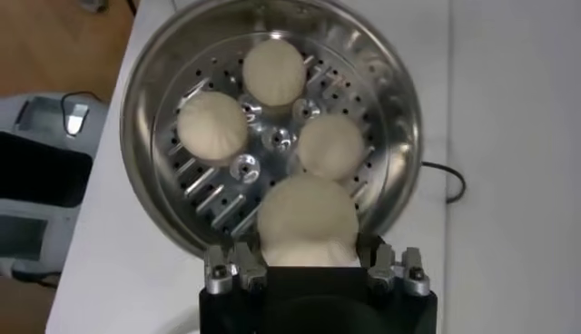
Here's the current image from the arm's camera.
**Is the camera more than 80 centimetres away from the spot at pixel 241,18?**
nope

**Give the 3D distance separating the spot at pixel 542,81 and the spot at pixel 89,243. Reply in plain English.**
87.0 centimetres

**nearer the camera? the spot at pixel 542,81 or the spot at pixel 278,104
Reply in plain English.**
The spot at pixel 278,104 is nearer the lens.

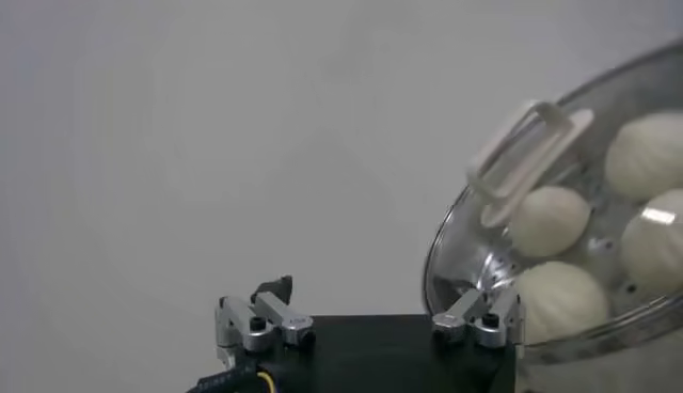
**Is the camera more than 37 centimetres away from the spot at pixel 184,308?**
yep

**Give the 3D distance separating the spot at pixel 271,162 and the spot at pixel 426,230. Reply in plain English.**
28.5 centimetres

